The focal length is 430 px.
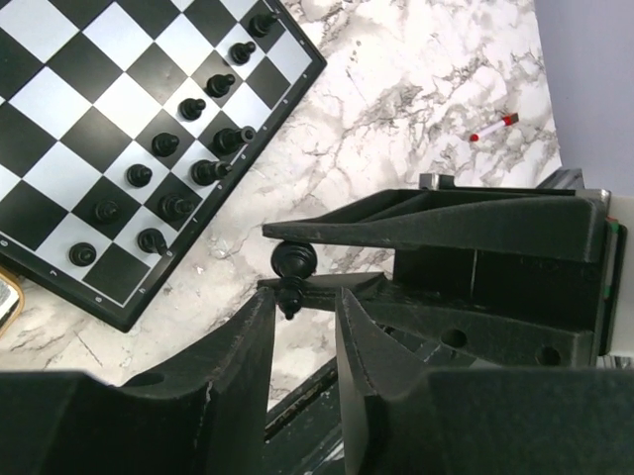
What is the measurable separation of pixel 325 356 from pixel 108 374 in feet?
0.650

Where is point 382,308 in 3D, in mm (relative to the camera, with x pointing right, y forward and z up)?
(26, 167, -28)

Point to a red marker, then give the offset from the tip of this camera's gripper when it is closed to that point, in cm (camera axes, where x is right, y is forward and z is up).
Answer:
(493, 127), offset (24.4, 42.7, 17.0)

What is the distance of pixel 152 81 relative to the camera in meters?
0.299

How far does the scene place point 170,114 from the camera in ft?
1.010

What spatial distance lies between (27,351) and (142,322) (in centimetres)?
7.2

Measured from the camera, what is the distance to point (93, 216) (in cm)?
28.2

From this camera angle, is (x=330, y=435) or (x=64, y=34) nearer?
(x=64, y=34)

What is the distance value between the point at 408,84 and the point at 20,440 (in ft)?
1.628

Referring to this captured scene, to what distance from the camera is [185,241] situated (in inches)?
12.58

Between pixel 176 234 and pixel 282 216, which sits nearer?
pixel 176 234

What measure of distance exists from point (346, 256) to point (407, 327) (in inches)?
10.52

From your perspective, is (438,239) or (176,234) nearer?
(438,239)

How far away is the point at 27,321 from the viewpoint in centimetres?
27.7

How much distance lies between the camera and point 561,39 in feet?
2.136

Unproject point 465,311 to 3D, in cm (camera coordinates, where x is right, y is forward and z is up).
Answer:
(5.6, 16.0, -2.8)

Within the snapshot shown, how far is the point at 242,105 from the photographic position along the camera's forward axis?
340 millimetres

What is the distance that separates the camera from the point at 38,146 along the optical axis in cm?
26.2
